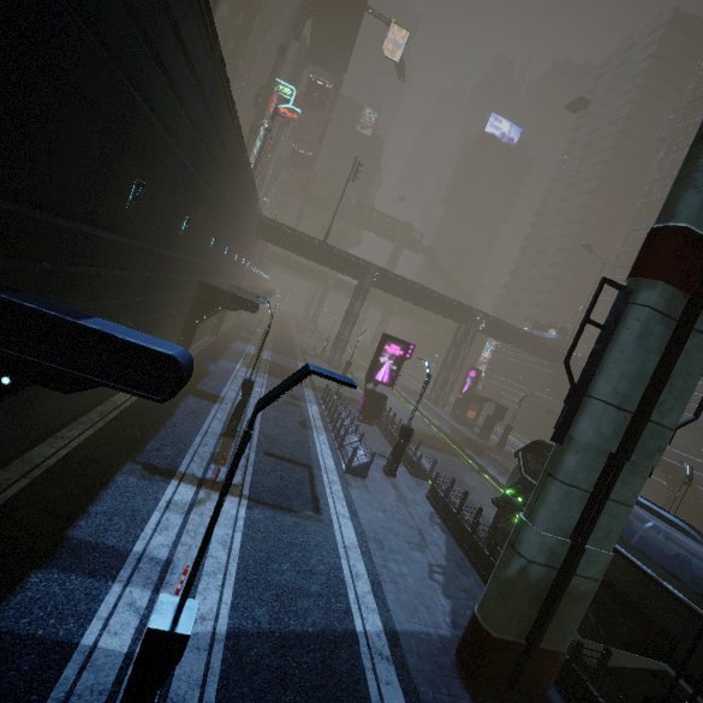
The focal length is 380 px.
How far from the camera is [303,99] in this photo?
6020 centimetres

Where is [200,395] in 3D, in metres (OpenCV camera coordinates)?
(-7.33, 2.15, 18.47)

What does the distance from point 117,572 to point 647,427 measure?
36.0ft

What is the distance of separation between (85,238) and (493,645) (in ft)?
41.1

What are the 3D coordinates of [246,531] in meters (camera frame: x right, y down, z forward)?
(-2.78, 4.77, 10.16)

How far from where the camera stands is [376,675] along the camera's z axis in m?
7.54

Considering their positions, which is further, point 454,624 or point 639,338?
point 454,624

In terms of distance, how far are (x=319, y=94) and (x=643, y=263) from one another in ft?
210

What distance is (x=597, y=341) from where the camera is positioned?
7.87 m

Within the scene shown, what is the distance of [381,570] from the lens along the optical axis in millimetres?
10860

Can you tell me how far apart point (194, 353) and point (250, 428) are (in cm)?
2370

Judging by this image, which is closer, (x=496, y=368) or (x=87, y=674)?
(x=87, y=674)

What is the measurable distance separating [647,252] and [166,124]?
12076 millimetres

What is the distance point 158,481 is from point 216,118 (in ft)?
42.4

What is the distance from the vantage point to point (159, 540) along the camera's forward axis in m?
8.67

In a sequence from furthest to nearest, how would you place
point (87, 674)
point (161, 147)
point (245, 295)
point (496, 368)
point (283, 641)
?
1. point (496, 368)
2. point (245, 295)
3. point (161, 147)
4. point (283, 641)
5. point (87, 674)

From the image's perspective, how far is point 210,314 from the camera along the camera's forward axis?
22375 millimetres

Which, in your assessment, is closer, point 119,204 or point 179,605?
point 179,605

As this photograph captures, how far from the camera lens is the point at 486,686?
27.4ft

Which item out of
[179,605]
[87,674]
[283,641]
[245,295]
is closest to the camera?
[179,605]

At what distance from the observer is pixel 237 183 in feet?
72.4

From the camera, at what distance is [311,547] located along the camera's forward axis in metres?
10.6

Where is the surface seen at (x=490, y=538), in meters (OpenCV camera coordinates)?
(4.98, 6.73, 13.89)
